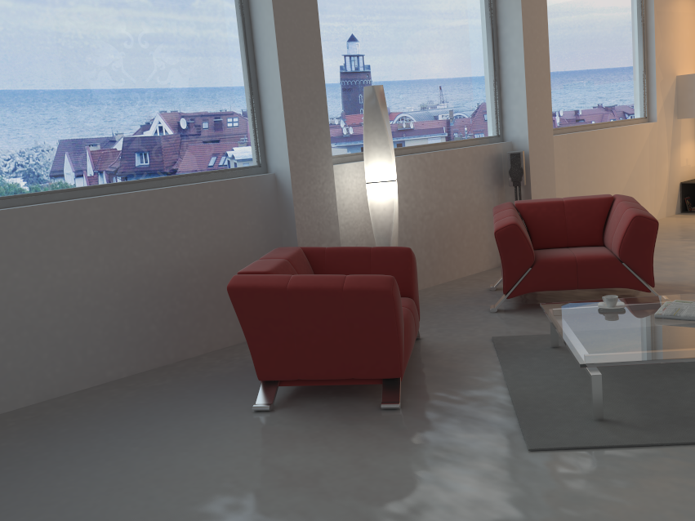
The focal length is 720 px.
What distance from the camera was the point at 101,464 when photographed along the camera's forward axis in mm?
3509

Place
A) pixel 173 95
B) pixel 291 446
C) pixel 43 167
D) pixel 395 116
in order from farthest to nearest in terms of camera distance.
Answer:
pixel 395 116, pixel 173 95, pixel 43 167, pixel 291 446

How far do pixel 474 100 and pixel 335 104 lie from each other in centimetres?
169

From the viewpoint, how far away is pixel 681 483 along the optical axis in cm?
284

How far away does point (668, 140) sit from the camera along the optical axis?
29.6 feet

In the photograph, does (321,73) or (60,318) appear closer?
(60,318)

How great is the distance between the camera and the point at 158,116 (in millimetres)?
4930

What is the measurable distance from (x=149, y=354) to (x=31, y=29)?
2.18 meters

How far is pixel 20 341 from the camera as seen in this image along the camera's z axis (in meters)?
4.37

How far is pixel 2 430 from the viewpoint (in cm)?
406

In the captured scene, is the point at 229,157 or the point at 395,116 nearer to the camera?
the point at 229,157

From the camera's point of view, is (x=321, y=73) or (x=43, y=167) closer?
(x=43, y=167)

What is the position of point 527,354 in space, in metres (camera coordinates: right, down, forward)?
(1.11, 0.58, 4.48)

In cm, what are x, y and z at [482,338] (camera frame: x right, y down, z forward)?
(91, 53, 490)

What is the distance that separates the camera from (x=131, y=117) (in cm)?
481

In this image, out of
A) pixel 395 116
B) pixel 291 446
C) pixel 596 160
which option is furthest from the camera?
pixel 596 160

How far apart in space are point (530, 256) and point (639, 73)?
4593mm

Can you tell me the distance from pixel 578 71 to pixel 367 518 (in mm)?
6471

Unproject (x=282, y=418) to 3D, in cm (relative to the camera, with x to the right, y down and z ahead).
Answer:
(-35, 84, 386)

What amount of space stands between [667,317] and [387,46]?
11.1 ft

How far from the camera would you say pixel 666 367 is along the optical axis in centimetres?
404

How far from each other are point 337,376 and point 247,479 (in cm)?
91

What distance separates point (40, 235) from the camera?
438 cm
